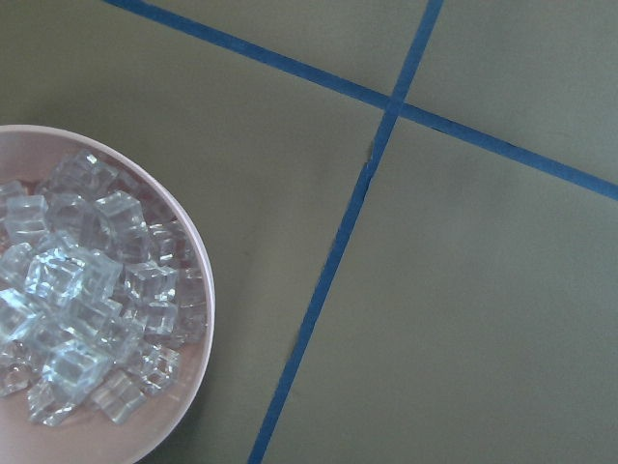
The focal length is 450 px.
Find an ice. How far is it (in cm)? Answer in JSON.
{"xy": [119, 396], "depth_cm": 29.2}
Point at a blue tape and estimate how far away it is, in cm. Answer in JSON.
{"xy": [293, 67], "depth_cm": 32.1}
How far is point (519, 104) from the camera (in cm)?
32.0
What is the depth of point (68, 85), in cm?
32.5
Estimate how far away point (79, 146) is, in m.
0.251
